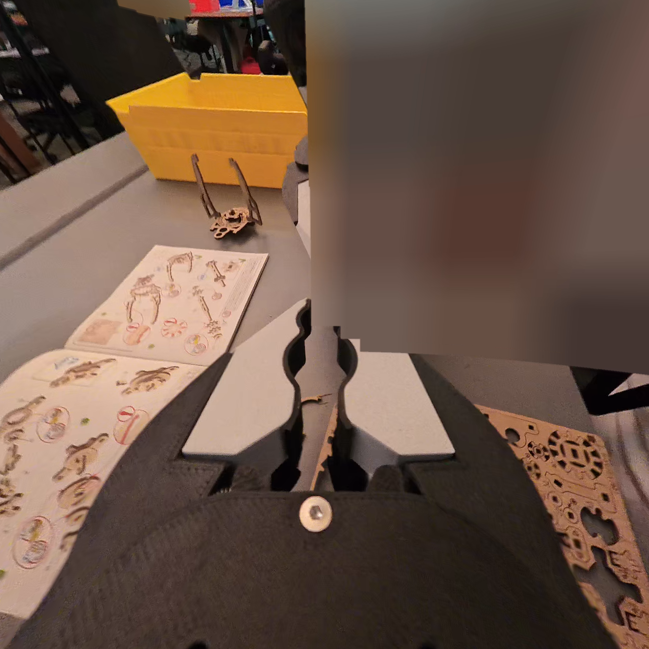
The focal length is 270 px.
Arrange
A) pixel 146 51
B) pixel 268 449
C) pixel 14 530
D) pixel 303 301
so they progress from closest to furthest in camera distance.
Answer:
pixel 268 449, pixel 303 301, pixel 14 530, pixel 146 51

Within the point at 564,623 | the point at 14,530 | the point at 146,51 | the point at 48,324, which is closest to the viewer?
the point at 564,623

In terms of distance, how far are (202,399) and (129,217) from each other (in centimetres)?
41.5

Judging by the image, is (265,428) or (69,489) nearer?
(265,428)

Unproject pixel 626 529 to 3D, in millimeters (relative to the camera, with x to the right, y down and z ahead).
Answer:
(172, 117, 155)

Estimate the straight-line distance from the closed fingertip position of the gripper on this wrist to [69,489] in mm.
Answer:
189

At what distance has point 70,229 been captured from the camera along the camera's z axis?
35.8 centimetres

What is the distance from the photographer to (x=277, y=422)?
7.1cm

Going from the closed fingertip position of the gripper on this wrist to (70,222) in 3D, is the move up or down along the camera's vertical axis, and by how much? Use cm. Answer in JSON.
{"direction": "up", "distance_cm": 12.3}

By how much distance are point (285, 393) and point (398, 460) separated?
0.04 metres

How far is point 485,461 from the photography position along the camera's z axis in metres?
0.06

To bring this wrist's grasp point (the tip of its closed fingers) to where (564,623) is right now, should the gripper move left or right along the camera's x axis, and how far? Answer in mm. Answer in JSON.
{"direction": "right", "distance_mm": 36}

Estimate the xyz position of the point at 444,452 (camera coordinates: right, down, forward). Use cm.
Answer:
(2.8, 3.0, 6.4)

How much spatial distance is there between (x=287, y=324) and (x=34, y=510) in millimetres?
191

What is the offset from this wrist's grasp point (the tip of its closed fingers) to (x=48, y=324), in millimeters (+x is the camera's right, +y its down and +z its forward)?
(-259, 14, 103)

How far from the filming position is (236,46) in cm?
330.2

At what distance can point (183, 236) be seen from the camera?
346 millimetres

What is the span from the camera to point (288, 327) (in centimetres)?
10.9

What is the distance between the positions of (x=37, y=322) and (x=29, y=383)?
0.304ft

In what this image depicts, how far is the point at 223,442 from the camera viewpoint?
67mm

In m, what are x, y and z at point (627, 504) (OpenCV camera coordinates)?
(0.231, 0.137, 0.208)

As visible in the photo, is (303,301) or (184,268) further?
(184,268)

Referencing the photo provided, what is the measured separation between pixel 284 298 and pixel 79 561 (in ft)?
0.79

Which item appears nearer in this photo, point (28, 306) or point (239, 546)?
point (239, 546)

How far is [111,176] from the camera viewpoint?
460 millimetres

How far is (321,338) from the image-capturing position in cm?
24.5

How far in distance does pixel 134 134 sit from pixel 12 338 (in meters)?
0.32
